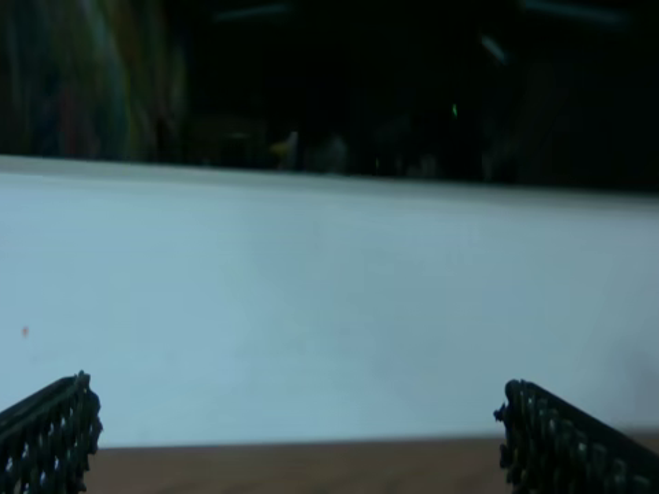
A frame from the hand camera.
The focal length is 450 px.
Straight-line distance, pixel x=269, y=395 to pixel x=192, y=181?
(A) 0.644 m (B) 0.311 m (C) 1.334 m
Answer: B
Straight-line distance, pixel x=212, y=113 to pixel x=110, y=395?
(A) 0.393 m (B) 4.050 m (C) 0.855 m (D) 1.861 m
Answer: A
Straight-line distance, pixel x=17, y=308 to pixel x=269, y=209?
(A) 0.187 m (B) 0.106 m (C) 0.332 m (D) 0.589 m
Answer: C
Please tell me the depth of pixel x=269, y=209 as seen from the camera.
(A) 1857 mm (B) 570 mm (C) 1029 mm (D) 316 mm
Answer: B
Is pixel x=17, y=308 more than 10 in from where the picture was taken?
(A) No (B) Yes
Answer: B
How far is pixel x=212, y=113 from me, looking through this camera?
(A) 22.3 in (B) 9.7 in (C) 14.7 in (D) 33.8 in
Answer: A
